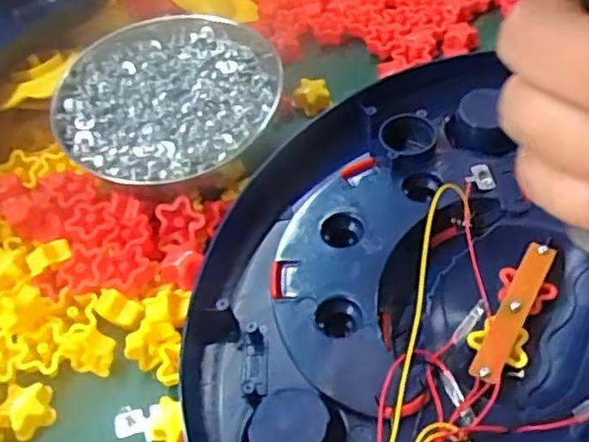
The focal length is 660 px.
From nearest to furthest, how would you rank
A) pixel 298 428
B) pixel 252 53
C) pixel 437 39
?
pixel 298 428, pixel 252 53, pixel 437 39

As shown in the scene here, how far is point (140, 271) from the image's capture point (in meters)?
0.33

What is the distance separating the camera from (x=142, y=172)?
0.34 metres

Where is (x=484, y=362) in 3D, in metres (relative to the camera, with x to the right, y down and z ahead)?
(0.083, 0.062, 0.285)

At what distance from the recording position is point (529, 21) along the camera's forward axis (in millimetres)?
150

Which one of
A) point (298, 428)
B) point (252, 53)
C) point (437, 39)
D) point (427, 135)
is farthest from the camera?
point (437, 39)

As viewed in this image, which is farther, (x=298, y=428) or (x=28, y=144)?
(x=28, y=144)

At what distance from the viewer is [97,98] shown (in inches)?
15.23

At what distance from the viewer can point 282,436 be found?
25.6 centimetres

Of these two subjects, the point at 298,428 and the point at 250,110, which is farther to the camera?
the point at 250,110

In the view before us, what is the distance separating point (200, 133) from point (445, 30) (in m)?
0.20

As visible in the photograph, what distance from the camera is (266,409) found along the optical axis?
0.861 feet

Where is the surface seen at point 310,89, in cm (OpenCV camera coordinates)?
(1.1, -8.5, 42.8)

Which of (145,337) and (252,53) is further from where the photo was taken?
(252,53)

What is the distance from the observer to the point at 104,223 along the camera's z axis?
0.36 m

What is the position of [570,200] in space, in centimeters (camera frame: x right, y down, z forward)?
(6.6, -0.5, 15.6)

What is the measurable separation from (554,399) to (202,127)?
0.745 ft

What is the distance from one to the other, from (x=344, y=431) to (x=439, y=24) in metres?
0.30

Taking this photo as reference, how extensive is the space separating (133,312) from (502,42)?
0.24 metres

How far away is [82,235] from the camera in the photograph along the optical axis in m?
0.35

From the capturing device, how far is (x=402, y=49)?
1.465ft

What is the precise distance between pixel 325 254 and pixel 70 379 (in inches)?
5.51
